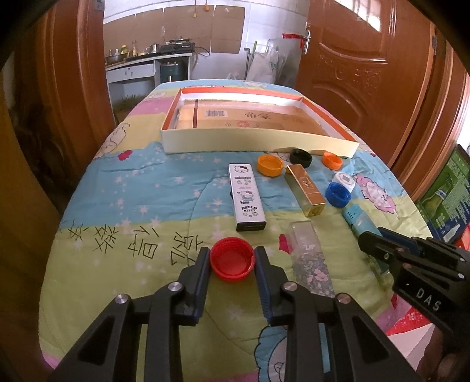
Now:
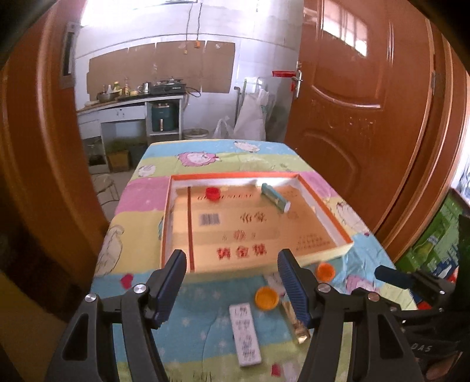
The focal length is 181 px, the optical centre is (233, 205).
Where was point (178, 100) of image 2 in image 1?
[187, 58]
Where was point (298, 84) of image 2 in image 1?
[307, 41]
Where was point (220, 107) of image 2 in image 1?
[230, 66]
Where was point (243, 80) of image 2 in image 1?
[253, 42]
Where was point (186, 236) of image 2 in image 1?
[190, 121]
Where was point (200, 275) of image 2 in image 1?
[202, 132]
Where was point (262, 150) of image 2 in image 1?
[269, 87]
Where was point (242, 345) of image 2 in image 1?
[241, 200]
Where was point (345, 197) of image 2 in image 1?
hidden
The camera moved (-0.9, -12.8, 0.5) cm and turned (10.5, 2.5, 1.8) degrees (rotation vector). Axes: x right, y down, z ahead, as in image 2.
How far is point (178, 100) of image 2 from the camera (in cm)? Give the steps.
In image 1: (187, 58)
Lens distortion: too large to triangulate
Depth by eye ≈ 142.3 cm
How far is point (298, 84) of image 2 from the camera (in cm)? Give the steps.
In image 1: (307, 41)
Lens distortion: too large to triangulate
Depth by eye ≈ 85.9 cm
